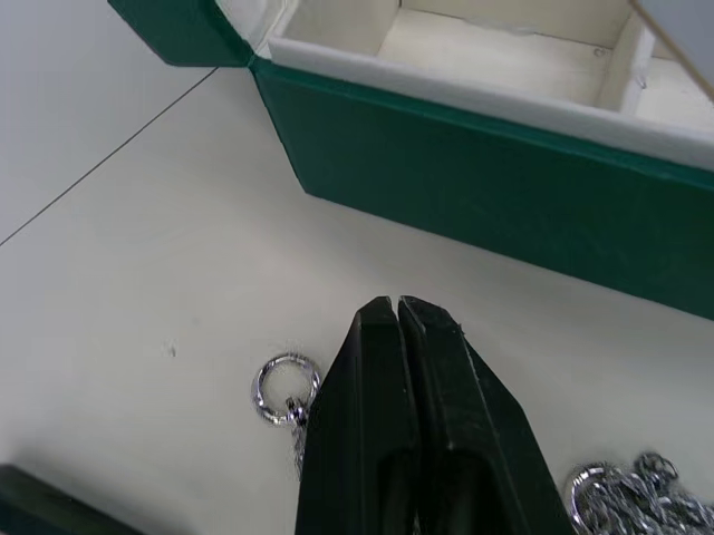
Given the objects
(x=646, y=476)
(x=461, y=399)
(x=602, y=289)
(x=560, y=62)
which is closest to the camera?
(x=461, y=399)

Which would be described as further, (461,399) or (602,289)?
(602,289)

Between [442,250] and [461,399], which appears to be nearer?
[461,399]

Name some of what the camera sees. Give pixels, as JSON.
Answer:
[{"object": "ringed chain", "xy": [283, 390]}]

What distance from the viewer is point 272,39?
0.099 metres

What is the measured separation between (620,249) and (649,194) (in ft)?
0.072

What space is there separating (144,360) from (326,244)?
0.069 metres

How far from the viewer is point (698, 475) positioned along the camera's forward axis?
0.354 feet

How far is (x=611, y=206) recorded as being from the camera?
0.098 meters

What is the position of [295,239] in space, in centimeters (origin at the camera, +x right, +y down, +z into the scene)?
(-2.1, -0.9, 14.8)

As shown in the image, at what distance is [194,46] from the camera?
0.335ft

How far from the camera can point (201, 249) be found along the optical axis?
0.498ft

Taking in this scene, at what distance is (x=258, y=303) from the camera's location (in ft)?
0.464

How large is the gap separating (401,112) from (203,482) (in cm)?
11.2

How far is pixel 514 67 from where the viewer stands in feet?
0.499

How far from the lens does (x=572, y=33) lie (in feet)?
0.495

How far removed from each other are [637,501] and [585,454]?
0.014m

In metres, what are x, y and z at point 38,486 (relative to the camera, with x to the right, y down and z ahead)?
(-0.093, 0.064, 0.126)
